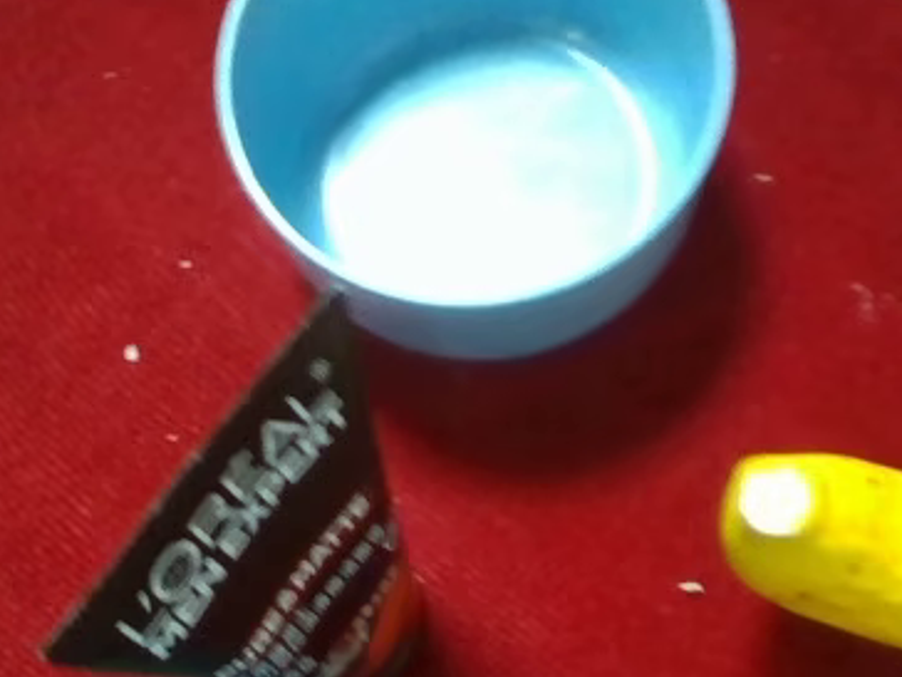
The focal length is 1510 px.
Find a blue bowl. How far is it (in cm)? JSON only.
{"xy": [472, 115], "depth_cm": 39.3}
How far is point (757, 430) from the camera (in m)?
0.368
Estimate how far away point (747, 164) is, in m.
0.386
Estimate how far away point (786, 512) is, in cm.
28.7
